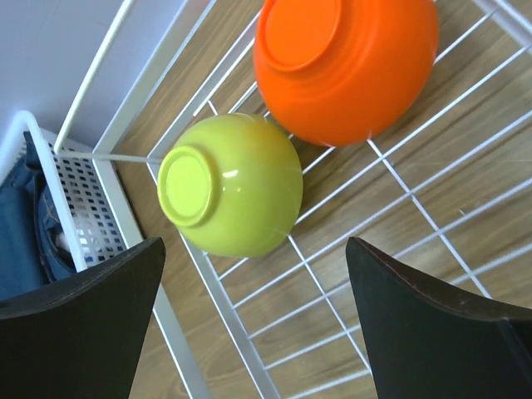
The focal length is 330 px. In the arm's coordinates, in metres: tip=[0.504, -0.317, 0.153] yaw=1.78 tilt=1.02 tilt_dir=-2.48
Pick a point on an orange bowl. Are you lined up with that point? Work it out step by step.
Orange bowl: pixel (342, 66)
Going straight down, the gripper lands at: (354, 227)
Error right in the image ≈ 0.029 m, ignoring height (the point only appears left of the landing spot because of the viewpoint)
Error up in the image ≈ 0.087 m
Image right, in the arm's axes = (cos(yaw), sin(yaw)) = (cos(1.78), sin(1.78)) = (-0.208, 0.978)
Image up, in the arm's axes = (-sin(yaw), cos(yaw)) = (-0.978, -0.208)
Move = error right * image right + error up * image up = 0.029 * (-0.208, 0.978) + 0.087 * (-0.978, -0.208) = (-0.091, 0.010) m
Goal = tip + move = (0.504, -0.317) + (-0.091, 0.010) = (0.413, -0.307) m
Length of the move = sqrt((-0.091)^2 + 0.010^2) = 0.092 m
Lined up (within 0.02 m)? 0.092 >= 0.02, so no
